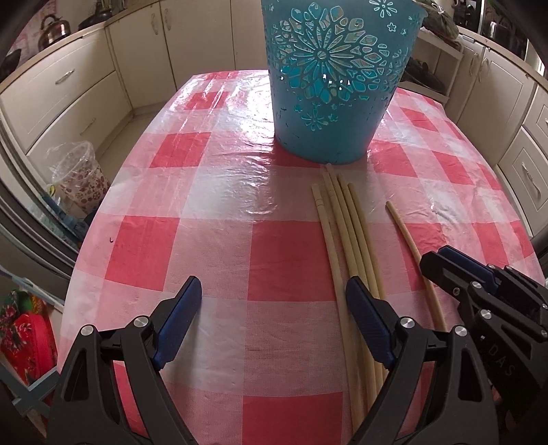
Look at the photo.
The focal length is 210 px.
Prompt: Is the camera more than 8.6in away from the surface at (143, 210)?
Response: no

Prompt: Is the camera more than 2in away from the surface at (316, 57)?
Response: yes

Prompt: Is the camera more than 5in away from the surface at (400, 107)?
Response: yes

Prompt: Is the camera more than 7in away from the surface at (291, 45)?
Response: no

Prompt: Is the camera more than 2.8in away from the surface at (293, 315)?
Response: yes

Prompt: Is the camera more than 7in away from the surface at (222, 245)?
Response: no

